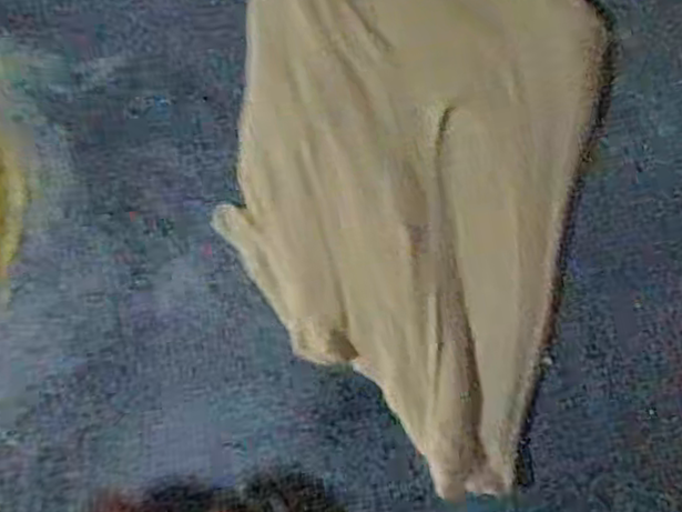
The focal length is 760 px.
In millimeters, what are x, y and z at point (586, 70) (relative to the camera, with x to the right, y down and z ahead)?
(149, -112, 442)

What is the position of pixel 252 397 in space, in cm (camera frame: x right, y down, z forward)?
(-4.8, 7.6, 43.5)

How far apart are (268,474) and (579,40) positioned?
309 millimetres

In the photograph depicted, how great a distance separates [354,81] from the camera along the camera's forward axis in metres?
0.436

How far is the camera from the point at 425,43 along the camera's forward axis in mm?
443

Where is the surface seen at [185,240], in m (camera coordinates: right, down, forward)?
(-0.088, -0.010, 0.447)

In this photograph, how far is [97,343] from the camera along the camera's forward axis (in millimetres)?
437

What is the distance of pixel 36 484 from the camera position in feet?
1.414

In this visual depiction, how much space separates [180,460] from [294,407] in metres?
0.065

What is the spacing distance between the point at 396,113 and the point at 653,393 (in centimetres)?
21.6

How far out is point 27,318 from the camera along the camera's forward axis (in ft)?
1.457

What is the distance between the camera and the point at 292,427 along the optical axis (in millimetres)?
435

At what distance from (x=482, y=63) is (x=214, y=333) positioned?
0.220 m

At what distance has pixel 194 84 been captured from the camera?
45.5cm

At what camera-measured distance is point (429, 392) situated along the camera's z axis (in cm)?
41.7

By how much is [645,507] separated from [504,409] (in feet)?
0.298

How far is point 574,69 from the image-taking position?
1.448 feet

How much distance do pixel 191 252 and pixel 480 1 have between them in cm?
22.9
